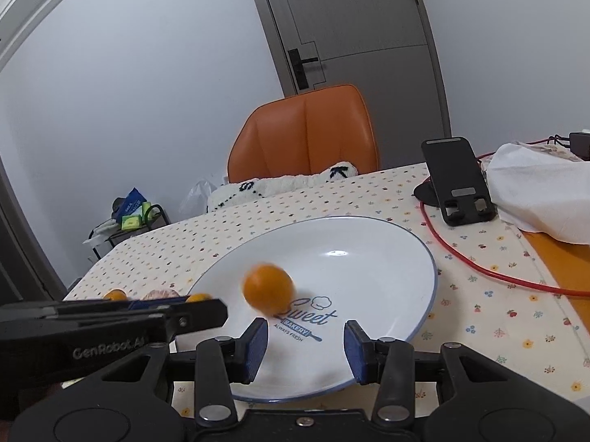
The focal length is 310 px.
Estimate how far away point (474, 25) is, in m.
0.817
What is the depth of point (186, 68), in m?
1.432
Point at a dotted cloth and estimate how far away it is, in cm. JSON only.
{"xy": [535, 333], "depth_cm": 16.1}
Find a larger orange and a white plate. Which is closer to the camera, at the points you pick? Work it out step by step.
Larger orange: pixel (267, 288), depth ≈ 23.5 cm
White plate: pixel (365, 269), depth ≈ 26.5 cm
Depths: 23.5 < 26.5
Closer to the camera: larger orange
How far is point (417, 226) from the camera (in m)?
0.322
